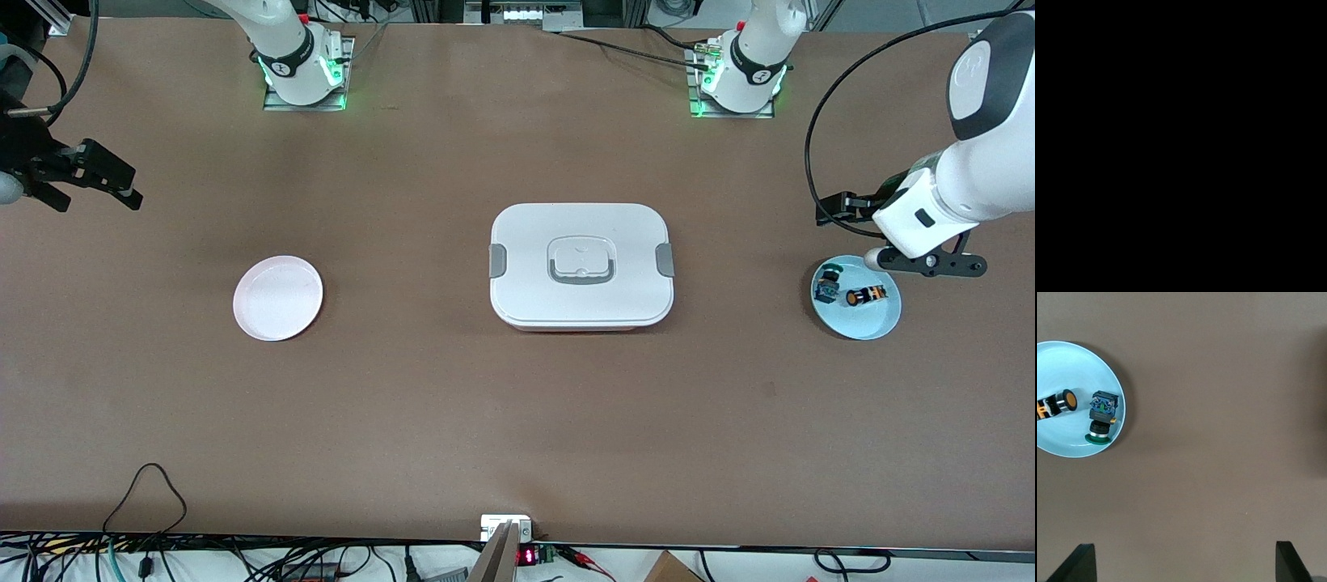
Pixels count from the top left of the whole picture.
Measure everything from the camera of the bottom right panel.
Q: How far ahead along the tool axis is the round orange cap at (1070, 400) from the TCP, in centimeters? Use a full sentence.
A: Counting only the direction the gripper points, the round orange cap at (1070, 400) is ahead of the jaw tips by 30.2 centimeters.
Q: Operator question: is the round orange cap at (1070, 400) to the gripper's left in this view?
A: yes
